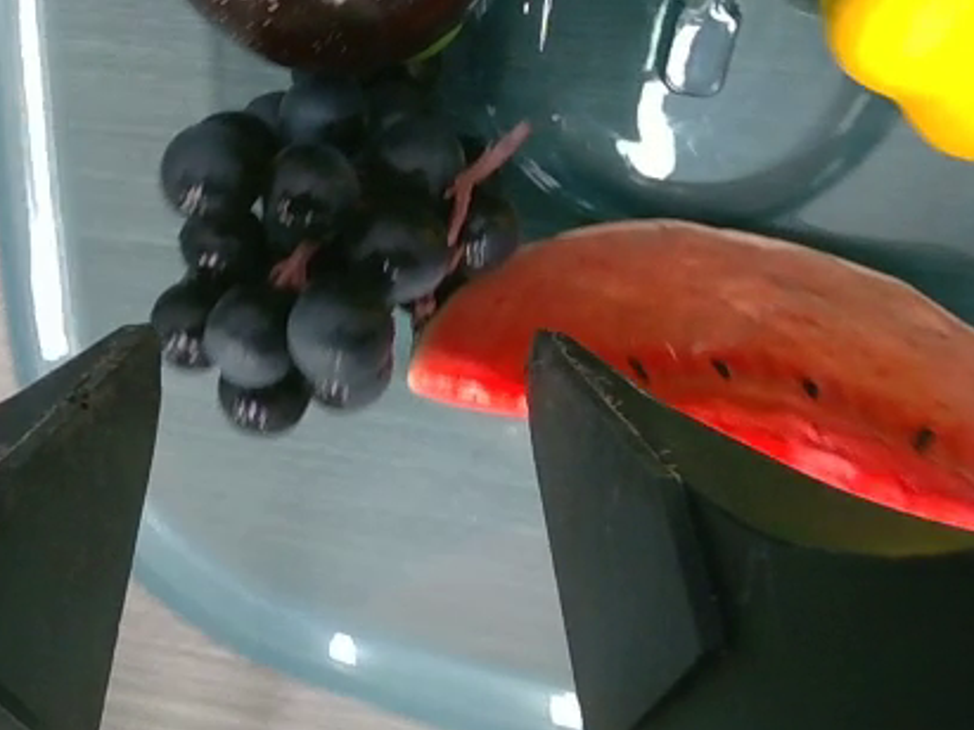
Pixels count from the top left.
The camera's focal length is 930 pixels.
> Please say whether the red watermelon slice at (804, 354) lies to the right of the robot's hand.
yes
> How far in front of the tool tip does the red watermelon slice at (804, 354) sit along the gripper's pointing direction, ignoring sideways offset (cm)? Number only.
1.9
